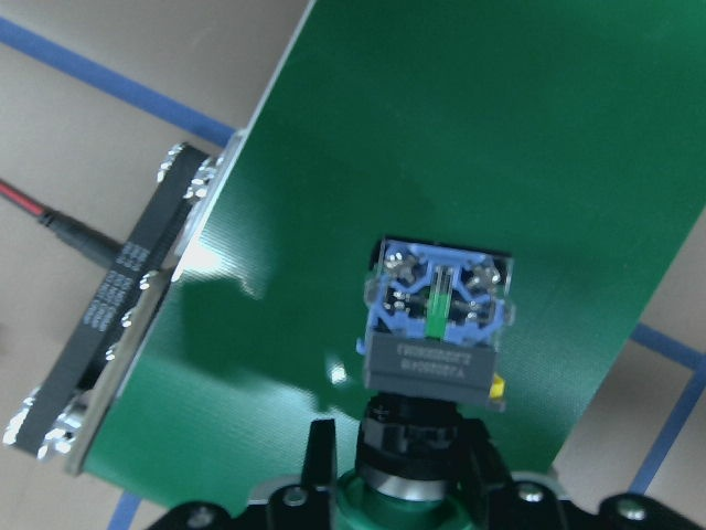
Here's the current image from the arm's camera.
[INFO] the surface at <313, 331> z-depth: 17.6 centimeters.
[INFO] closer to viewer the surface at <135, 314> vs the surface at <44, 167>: The surface at <135, 314>.
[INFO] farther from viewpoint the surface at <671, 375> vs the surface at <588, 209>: The surface at <671, 375>.
